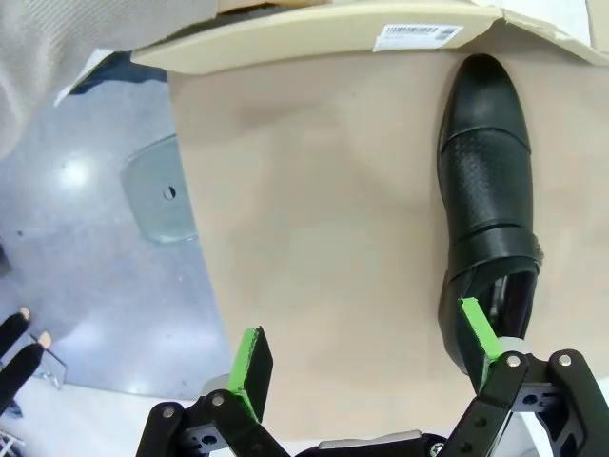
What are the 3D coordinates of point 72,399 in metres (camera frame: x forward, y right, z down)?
(1.793, -1.600, 1.132)

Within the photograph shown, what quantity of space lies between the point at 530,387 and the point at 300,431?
0.394m

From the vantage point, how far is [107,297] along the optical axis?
1.465 metres

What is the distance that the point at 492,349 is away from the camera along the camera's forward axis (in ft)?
0.328

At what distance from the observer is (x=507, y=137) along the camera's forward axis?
0.766 ft

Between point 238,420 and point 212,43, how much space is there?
0.183 m

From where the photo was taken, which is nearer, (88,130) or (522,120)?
(522,120)

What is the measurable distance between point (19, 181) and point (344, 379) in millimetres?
1804

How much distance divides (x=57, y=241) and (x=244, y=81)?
1619 mm

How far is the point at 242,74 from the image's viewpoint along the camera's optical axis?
271mm

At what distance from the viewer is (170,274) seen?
4.532 ft

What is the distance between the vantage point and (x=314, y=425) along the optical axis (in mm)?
397

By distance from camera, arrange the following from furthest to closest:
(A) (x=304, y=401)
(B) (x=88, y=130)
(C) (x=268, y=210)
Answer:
(B) (x=88, y=130) → (A) (x=304, y=401) → (C) (x=268, y=210)

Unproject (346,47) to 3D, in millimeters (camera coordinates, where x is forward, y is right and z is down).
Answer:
(229, 30, -139)

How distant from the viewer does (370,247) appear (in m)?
0.314

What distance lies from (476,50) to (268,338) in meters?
0.349

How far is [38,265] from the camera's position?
1.454 metres

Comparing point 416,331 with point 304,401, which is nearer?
point 416,331

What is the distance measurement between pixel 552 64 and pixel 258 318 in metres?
0.395

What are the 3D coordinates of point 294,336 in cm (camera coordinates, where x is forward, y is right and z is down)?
(35.3, -1.2, 10.7)

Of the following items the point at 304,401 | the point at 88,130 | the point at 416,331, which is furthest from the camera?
the point at 88,130

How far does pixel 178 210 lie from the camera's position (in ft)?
3.215

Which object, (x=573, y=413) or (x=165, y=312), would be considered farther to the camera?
(x=165, y=312)
